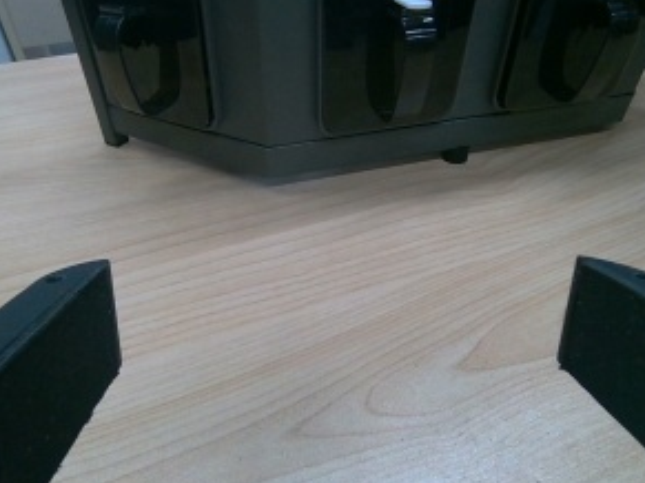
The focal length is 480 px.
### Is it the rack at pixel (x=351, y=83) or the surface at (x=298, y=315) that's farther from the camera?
rack at pixel (x=351, y=83)

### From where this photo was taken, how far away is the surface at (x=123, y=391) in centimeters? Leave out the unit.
18.1

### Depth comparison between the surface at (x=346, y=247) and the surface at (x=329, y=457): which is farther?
surface at (x=346, y=247)

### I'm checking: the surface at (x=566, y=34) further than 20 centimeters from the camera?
Yep.

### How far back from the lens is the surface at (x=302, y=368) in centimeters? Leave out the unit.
19.2

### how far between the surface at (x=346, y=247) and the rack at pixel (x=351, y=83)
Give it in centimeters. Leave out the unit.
9.0

